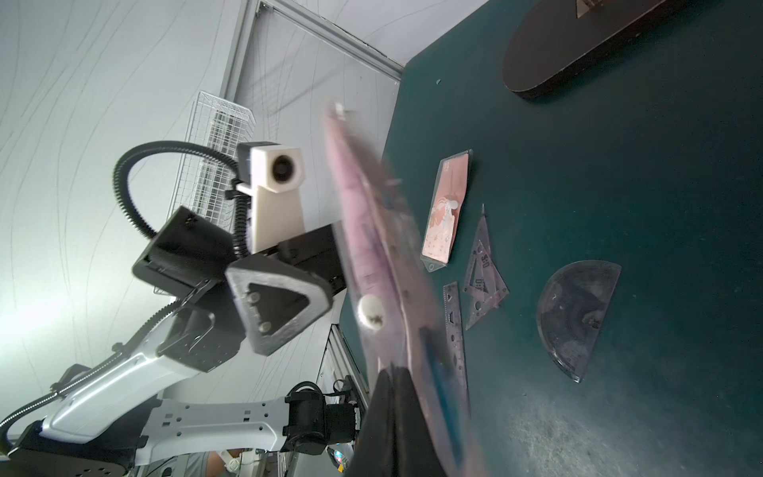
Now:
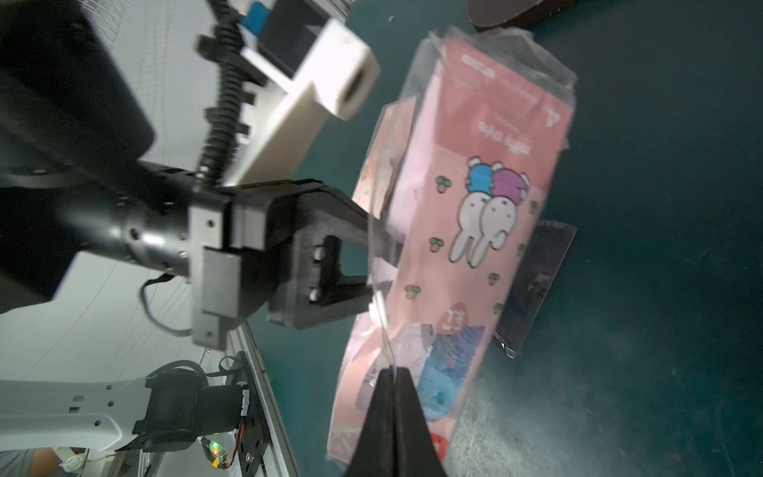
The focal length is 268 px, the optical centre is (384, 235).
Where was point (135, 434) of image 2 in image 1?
[285, 436]
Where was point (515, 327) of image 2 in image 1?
[577, 354]
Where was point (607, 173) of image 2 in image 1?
[643, 214]
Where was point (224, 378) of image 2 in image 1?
[338, 398]
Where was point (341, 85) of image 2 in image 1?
moved
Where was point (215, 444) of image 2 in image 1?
[338, 452]
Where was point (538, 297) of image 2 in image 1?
[594, 328]
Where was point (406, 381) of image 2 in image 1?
on the gripper
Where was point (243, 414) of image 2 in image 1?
[356, 430]
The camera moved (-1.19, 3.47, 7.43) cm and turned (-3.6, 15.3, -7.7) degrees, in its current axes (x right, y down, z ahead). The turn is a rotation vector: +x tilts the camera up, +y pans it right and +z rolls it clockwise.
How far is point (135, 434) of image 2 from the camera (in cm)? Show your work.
In image 1: (285, 436)
Lens distortion: small, but non-square pixels can throw off triangulation
Depth: about 31.7 cm
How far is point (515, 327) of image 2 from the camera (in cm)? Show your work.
In image 1: (577, 354)
Lens distortion: small
Without the rotation = (577, 354) rotated by (3.6, -15.3, 7.7) degrees = (468, 337)
Parallax in x = 468 - 515 = -47 px
Pixels from centre = 468 - 384 = 84 px
Depth = (focal length * move right - pixels from centre * move ahead) / parallax = (268 * (-1.19) - 84 * 7.43) / (-47) = (-318.92 - 624.12) / (-47) = -943.04 / (-47) = 20.1 cm
